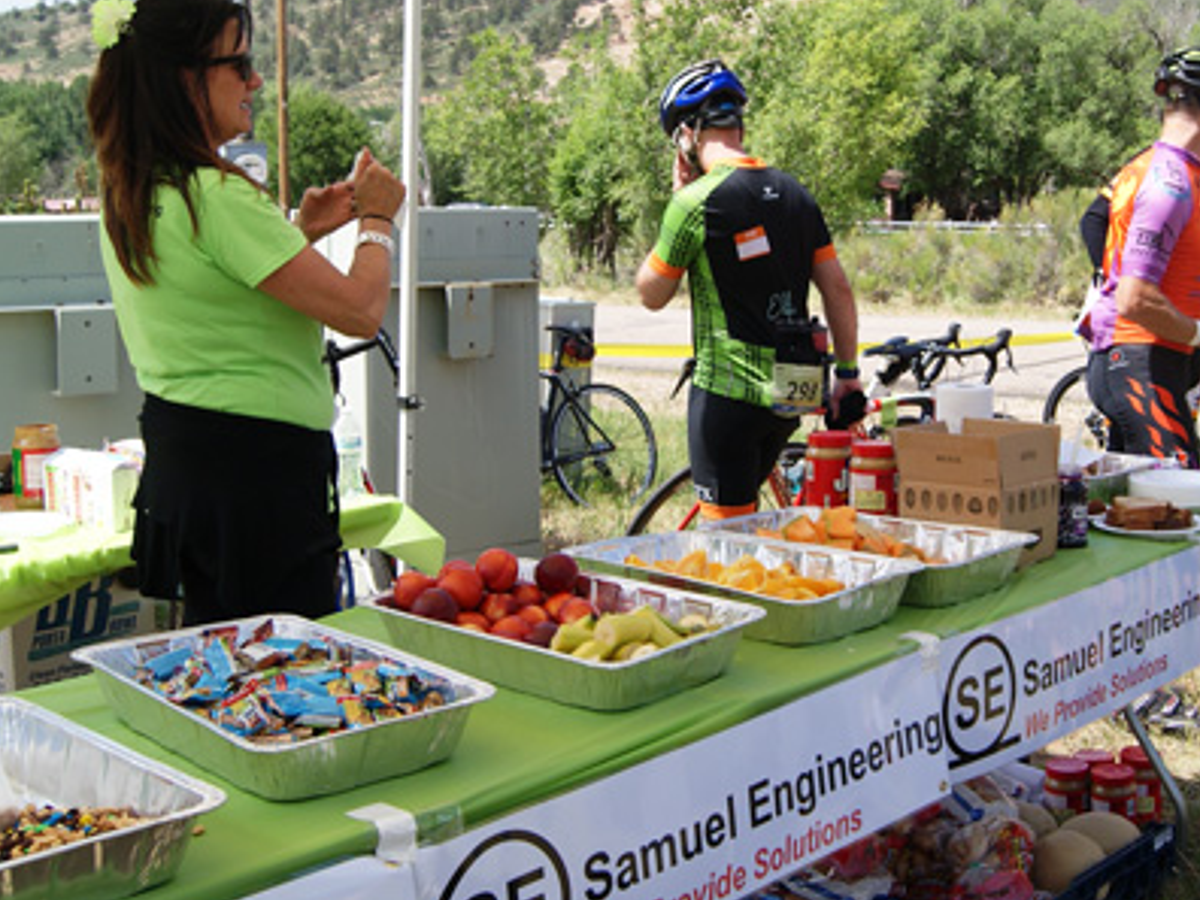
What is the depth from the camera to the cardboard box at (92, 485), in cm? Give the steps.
Edges: (44, 488), (137, 488)
Real span across the line of sight ≈ 21.7 cm
Span in the image = 137 - 44 = 93 px
Focal length ≈ 1460 px
Distance = focal length × real span / span in the image = 1460 × 21.7 / 93 = 340.7 cm
